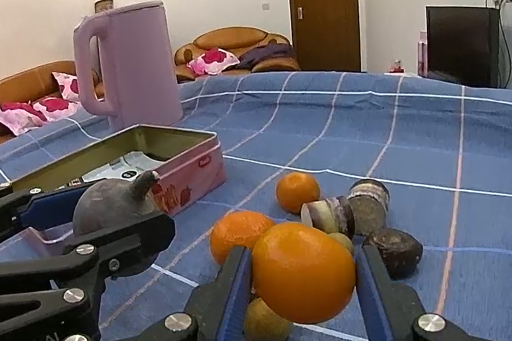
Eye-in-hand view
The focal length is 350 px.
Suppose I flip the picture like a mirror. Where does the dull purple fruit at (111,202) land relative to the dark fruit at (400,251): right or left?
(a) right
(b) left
(a) right
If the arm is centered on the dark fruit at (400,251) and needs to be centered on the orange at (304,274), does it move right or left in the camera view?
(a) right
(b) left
(b) left
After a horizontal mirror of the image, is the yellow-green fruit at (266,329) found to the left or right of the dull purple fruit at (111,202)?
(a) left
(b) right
(a) left
